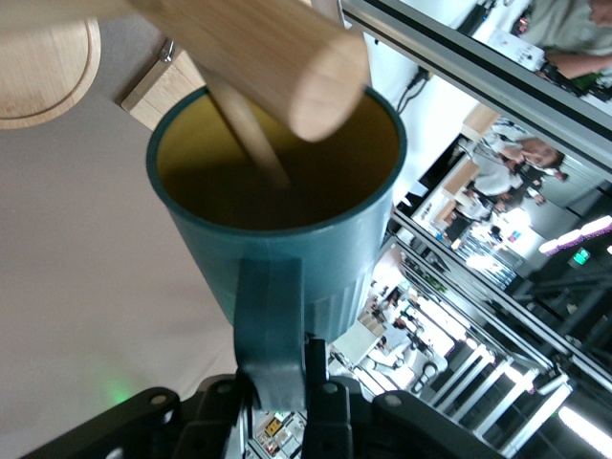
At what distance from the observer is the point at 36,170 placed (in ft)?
1.141

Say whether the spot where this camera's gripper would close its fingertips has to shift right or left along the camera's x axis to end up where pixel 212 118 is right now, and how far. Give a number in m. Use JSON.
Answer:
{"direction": "left", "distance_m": 0.025}

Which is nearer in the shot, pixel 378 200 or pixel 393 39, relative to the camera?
pixel 378 200

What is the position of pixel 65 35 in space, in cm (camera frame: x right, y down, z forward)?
(-19.0, -15.4, 28.7)

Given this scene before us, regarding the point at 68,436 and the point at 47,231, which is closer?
the point at 68,436

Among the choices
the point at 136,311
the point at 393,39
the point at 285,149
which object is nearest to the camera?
the point at 285,149

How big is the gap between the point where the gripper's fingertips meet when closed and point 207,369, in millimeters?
1097

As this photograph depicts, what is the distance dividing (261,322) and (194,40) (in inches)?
2.75

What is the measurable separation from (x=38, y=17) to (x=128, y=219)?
444 millimetres

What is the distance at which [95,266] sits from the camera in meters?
0.490

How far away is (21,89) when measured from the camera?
0.288 m

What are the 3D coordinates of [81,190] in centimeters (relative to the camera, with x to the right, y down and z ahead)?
(-24.7, -4.6, 39.9)

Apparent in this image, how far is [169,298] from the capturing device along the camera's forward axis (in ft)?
2.276

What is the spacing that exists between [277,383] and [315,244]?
44 mm

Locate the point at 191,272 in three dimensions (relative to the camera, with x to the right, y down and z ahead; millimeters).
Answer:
(-219, 72, 690)

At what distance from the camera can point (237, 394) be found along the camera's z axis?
0.377 feet

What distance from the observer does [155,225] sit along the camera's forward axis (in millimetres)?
527

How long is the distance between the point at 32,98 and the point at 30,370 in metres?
0.424

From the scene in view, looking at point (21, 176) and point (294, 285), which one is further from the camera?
point (21, 176)

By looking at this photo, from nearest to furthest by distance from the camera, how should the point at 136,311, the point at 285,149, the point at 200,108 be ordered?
the point at 200,108 → the point at 285,149 → the point at 136,311

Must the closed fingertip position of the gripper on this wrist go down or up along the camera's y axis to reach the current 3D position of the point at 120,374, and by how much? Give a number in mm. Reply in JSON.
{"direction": "down", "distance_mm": 223}

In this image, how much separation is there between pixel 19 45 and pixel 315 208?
0.271m

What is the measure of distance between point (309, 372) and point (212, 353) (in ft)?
3.473

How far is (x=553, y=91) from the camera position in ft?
1.321

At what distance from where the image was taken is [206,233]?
3.94 inches

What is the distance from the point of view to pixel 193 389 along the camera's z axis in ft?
3.927

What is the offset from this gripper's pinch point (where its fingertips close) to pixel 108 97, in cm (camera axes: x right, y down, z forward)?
(-18.3, -19.4, 19.0)
